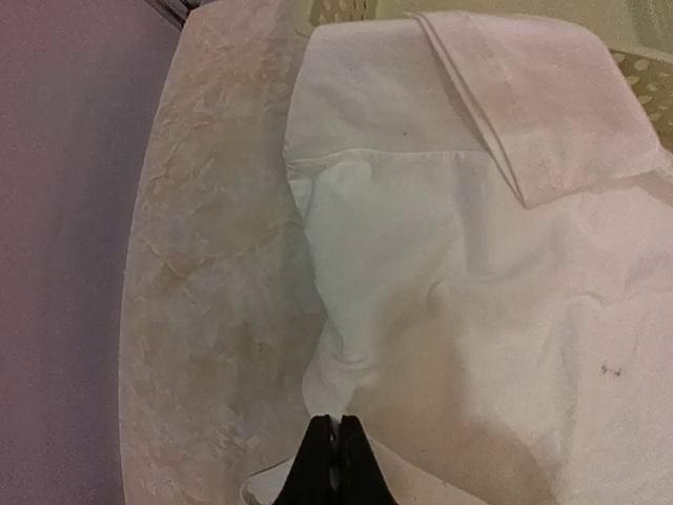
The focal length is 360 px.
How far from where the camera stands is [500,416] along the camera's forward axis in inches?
6.72

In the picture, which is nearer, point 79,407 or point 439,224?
point 439,224

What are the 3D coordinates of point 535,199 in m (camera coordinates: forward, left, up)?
(0.166, -0.106, 0.025)

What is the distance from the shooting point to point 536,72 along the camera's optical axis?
0.123 metres

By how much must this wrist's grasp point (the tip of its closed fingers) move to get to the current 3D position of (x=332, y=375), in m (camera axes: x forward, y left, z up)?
(0.124, 0.001, -0.028)

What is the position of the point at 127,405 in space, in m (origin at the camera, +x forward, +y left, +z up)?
(0.270, 0.190, -0.146)

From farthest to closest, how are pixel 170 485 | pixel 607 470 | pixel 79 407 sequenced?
pixel 79 407, pixel 170 485, pixel 607 470

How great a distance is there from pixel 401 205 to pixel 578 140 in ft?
0.342

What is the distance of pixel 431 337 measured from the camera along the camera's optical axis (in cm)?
19.4

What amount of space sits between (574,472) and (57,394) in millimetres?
418

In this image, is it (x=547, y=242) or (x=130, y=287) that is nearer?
(x=547, y=242)

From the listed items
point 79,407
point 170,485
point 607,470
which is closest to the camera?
point 607,470

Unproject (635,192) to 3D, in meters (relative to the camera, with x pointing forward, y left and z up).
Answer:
(0.159, -0.180, 0.033)

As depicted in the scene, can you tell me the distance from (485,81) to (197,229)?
22.3 centimetres

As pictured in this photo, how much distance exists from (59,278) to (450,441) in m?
0.345

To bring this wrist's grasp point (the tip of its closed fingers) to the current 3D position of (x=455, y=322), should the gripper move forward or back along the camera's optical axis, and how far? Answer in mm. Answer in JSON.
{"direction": "forward", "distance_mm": 97}

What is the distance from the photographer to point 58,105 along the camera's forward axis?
24.5cm

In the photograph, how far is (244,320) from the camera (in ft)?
0.778

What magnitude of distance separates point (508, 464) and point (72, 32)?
0.492 metres

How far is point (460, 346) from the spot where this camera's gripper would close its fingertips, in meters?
0.118

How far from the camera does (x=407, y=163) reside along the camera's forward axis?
0.195m

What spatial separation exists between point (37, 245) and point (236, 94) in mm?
223

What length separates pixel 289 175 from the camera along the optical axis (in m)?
0.222

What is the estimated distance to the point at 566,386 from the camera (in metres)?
0.160

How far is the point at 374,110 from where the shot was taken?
0.573 ft

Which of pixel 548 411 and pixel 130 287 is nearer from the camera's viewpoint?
pixel 548 411

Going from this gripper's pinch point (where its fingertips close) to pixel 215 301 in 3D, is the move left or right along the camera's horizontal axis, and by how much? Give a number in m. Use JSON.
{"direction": "left", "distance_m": 0.087}
